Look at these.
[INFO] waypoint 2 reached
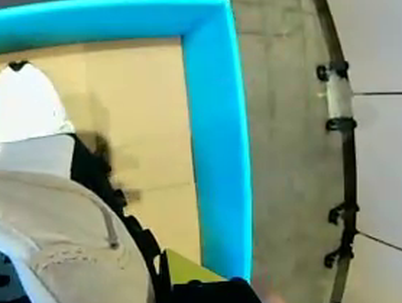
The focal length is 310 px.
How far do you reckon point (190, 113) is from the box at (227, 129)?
~0.10m
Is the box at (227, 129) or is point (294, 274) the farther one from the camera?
point (294, 274)
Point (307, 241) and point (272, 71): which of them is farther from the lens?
point (307, 241)
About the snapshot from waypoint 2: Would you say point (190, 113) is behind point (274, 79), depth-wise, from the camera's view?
no
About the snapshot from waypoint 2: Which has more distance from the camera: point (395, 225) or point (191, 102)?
point (395, 225)
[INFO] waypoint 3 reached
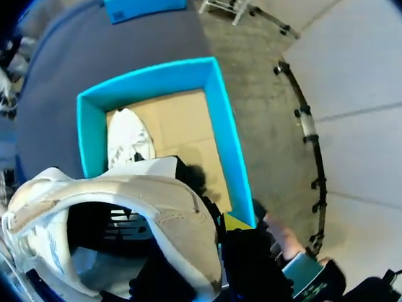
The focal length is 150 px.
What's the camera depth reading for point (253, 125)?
~1.25m
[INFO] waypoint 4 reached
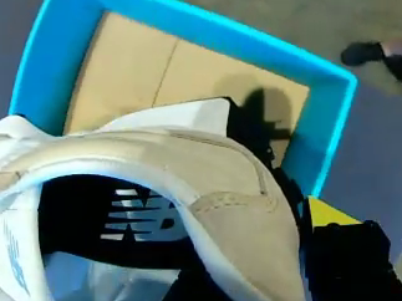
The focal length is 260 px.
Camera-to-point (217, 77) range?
~0.37m
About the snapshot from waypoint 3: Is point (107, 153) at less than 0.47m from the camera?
yes
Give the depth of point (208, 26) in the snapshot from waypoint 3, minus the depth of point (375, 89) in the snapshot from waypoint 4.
0.88m
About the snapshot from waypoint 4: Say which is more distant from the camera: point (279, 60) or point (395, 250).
point (395, 250)
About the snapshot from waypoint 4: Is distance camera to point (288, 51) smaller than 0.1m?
no
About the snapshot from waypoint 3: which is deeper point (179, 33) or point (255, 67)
point (255, 67)
